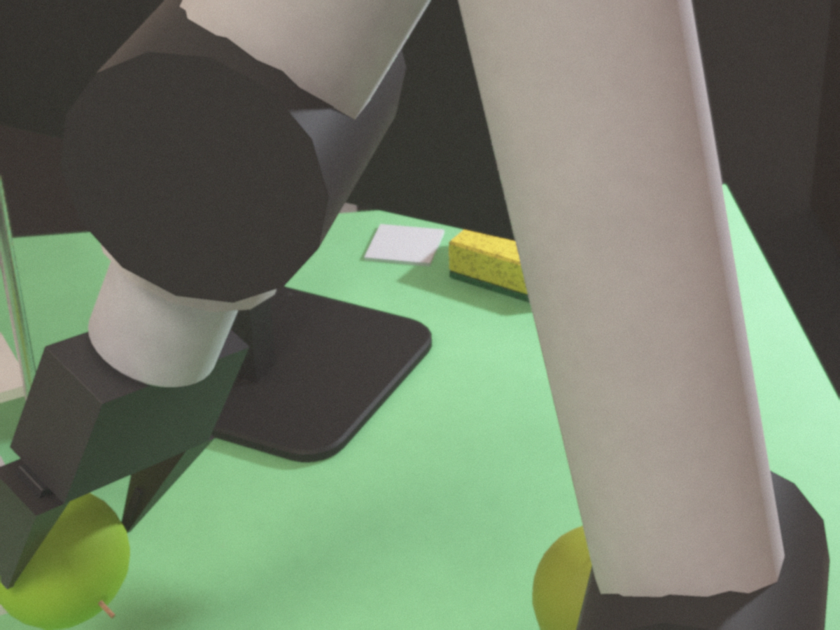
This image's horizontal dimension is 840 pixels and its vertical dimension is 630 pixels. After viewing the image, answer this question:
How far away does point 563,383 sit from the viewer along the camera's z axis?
684 millimetres

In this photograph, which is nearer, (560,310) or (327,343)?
(560,310)

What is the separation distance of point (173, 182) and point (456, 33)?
0.36 m

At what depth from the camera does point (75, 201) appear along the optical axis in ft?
2.21

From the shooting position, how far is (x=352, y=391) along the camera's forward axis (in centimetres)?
114.5

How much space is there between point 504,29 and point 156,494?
0.35m

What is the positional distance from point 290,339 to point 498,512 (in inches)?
8.88

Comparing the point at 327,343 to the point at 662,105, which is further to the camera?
the point at 327,343

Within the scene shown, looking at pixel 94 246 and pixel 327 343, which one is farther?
pixel 94 246

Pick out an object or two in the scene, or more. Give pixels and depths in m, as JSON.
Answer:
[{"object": "tile", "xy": [404, 245], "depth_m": 1.316}]

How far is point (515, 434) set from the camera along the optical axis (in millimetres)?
1117

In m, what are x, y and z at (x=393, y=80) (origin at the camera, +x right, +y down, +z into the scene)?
(-0.011, -0.098, 0.722)

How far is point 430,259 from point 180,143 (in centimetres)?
65.8

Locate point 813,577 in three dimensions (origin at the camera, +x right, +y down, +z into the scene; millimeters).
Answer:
(172, 115, 759)

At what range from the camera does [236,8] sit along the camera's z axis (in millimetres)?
631

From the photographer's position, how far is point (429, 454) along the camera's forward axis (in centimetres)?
110.1

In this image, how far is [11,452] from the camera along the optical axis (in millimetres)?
1116

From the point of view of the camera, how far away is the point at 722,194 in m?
0.66
